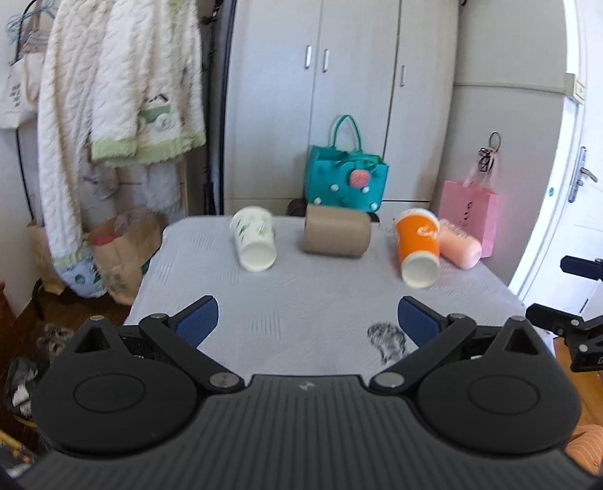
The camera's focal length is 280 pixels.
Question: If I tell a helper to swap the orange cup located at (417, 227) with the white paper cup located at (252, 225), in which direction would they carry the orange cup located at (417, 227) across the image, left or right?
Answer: left

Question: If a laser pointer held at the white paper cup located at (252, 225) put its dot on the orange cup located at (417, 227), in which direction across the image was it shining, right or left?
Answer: right

